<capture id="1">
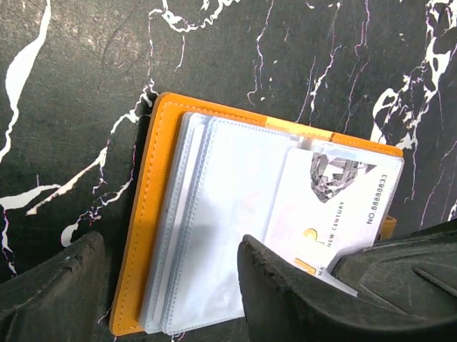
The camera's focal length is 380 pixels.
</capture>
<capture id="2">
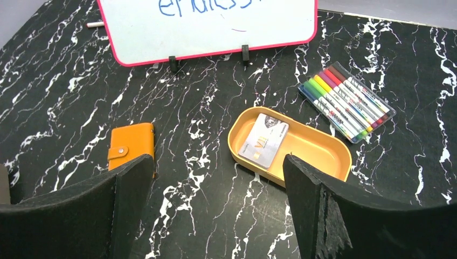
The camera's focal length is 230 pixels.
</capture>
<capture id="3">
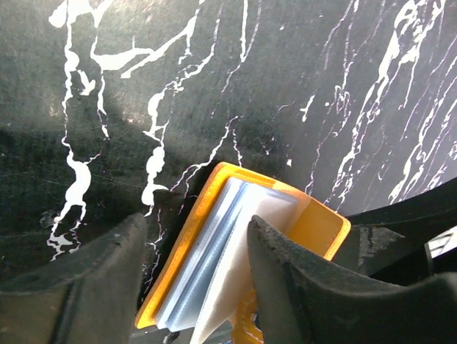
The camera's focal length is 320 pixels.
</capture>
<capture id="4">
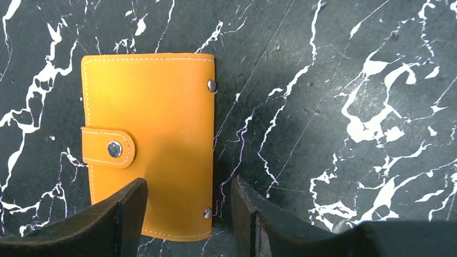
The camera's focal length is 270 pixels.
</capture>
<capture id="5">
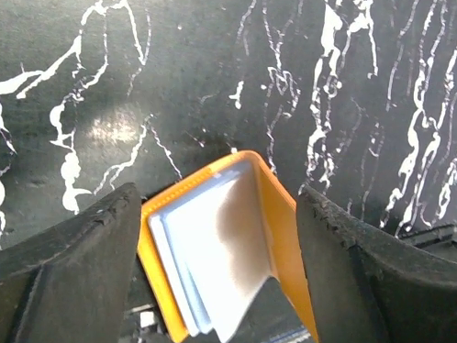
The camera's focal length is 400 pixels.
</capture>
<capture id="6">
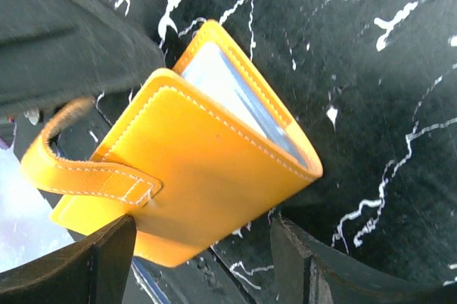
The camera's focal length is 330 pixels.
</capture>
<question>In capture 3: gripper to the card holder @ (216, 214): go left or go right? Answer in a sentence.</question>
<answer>The lateral correction needed for the card holder @ (216, 214) is to the right.</answer>
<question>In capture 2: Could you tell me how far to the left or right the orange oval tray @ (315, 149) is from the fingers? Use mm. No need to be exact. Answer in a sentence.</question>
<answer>To line the gripper up with the orange oval tray @ (315, 149), it needs to move 156 mm right.</answer>
